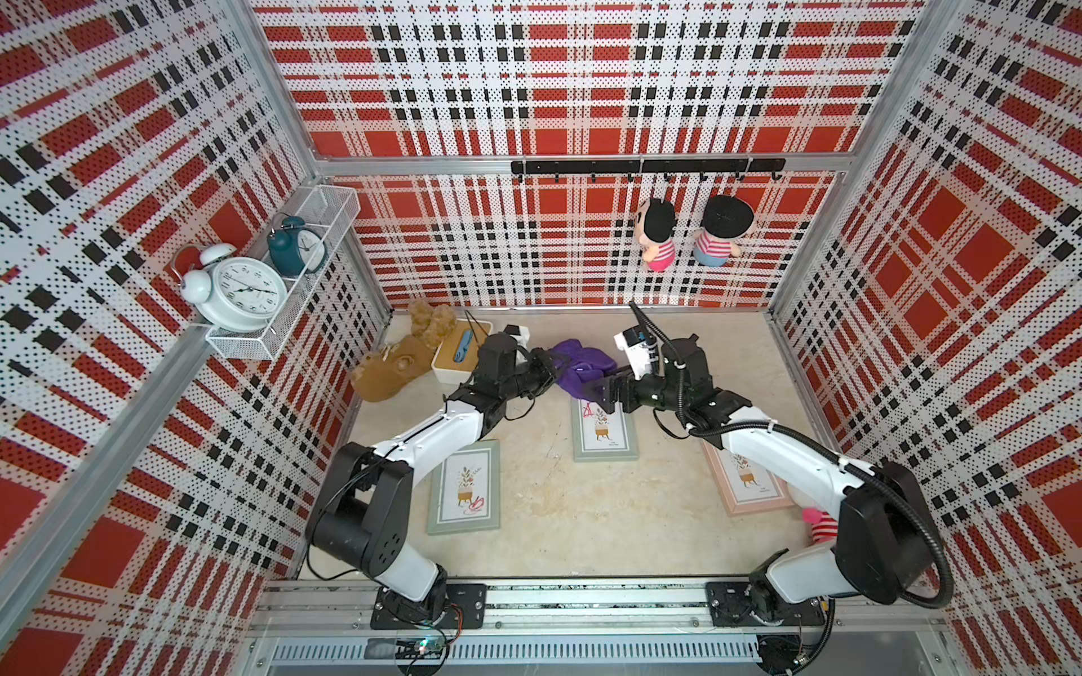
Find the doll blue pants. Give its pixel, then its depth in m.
(724, 219), 0.941 m
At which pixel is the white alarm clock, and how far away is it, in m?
(231, 293), 0.626 m
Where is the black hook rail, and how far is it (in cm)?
(777, 166), 90.6 cm
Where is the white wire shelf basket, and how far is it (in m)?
(330, 210), 0.922 m
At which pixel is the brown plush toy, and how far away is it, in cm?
(401, 362), 97.0 cm
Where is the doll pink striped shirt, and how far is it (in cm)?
(653, 223), 96.8 cm
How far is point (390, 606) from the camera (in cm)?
74.8
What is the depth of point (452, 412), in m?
0.616
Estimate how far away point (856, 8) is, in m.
0.721
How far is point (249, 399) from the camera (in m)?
0.747
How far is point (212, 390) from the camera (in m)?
0.667
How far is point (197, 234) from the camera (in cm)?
64.4
